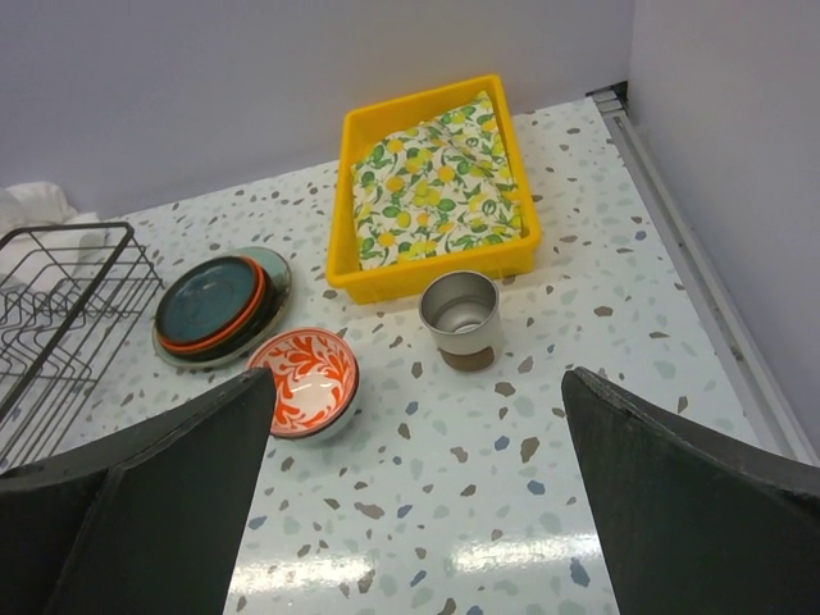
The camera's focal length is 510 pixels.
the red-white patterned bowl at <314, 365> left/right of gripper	left
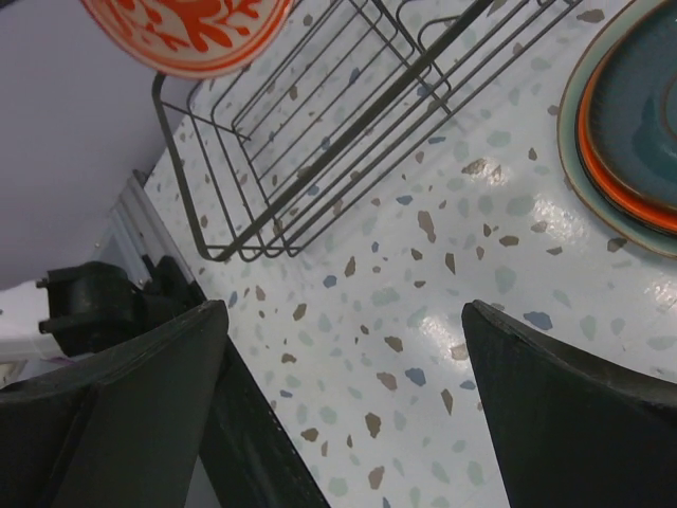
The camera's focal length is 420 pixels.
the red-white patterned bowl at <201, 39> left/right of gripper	left
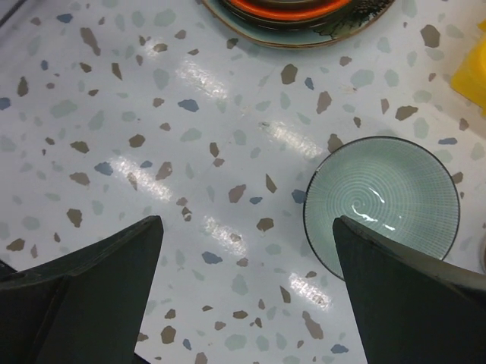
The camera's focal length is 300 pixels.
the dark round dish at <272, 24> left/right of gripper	right
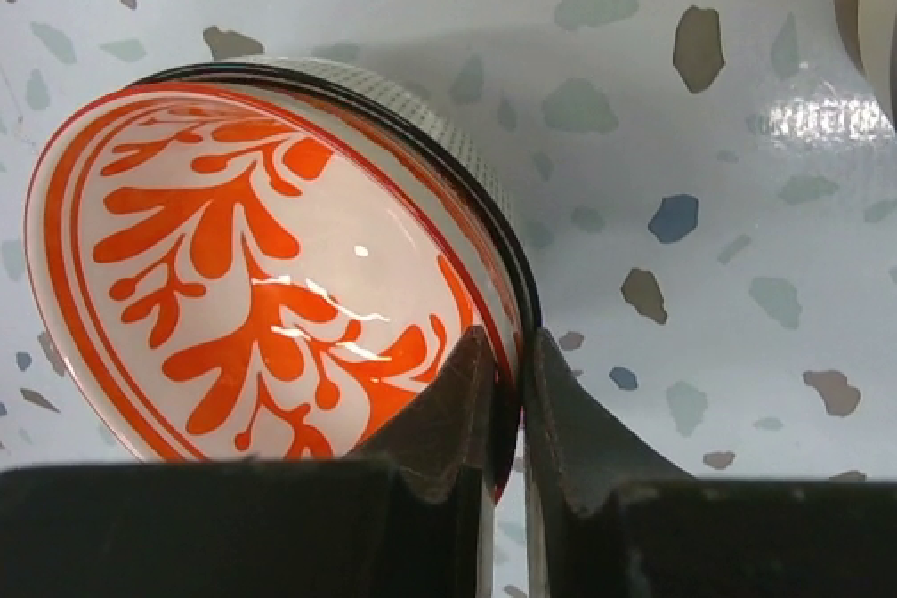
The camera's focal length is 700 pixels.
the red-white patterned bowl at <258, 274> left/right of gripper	left
